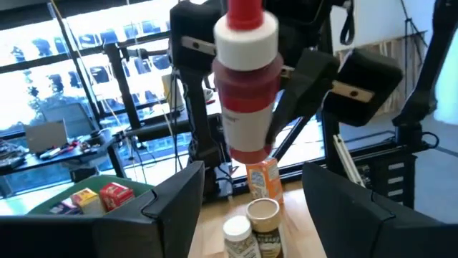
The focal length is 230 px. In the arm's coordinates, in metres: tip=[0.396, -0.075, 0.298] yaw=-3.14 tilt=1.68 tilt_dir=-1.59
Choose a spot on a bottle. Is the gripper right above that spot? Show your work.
Bottle: at (247, 64)
Going straight down, the gripper lands at: (252, 171)
Gap right in the image ~ 0.006 m, ignoring height (the point only appears left of the landing spot because of the viewpoint)
Gap up in the image ~ 0.003 m
Image right, in the arm's axes = (cos(yaw), sin(yaw)) = (cos(-3.14), sin(-3.14)) = (-1.000, -0.002)
Image up, in the arm's axes = (-sin(yaw), cos(yaw)) = (0.002, -1.000)
Move = gap right * image right + gap up * image up = 0.006 * (-1.000, -0.002) + 0.003 * (0.002, -1.000) = (-0.006, -0.003) m
New position = tip + move = (0.396, -0.075) + (-0.006, -0.003) = (0.390, -0.078) m
Length of the move = sqrt((-0.006)**2 + (-0.003)**2) = 0.007 m
Lined up (within 0.02 m)? 0.007 < 0.02, so yes
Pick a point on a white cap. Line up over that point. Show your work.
White cap: at (236, 226)
Going straight down, the gripper lands at: (252, 171)
Gap right in the image ~ -0.038 m
Gap up in the image ~ 0.224 m, ignoring height (the point only appears below the landing spot because of the viewpoint)
Image right, in the arm's axes = (cos(yaw), sin(yaw)) = (cos(-3.14), sin(-3.14)) = (-1.000, -0.002)
Image up, in the arm's axes = (-sin(yaw), cos(yaw)) = (0.002, -1.000)
Move = gap right * image right + gap up * image up = -0.038 * (-1.000, -0.002) + 0.224 * (0.002, -1.000) = (0.038, -0.224) m
New position = tip + move = (0.396, -0.075) + (0.038, -0.224) = (0.434, -0.299) m
Length of the move = sqrt(0.038**2 + (-0.224)**2) = 0.227 m
Already lined up (within 0.02 m)? 0.227 >= 0.02, so no
